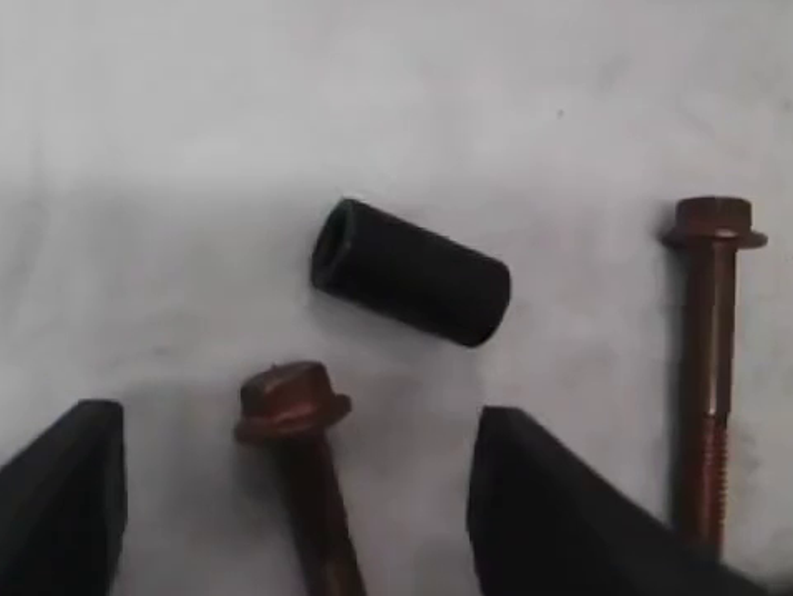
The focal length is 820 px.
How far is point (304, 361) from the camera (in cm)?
15.3
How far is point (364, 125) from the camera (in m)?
0.165
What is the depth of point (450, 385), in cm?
16.1
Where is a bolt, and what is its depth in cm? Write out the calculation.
Location: (712, 224)
Edges: (675, 515), (721, 198)
Size in the image = √((721 − 675)² + (515 − 198)²) = 320 px
True size ≈ 6.6 cm
Distance from the camera = focal length × true size ÷ size in the image = 820 × 6.6 ÷ 320 = 16.9 cm
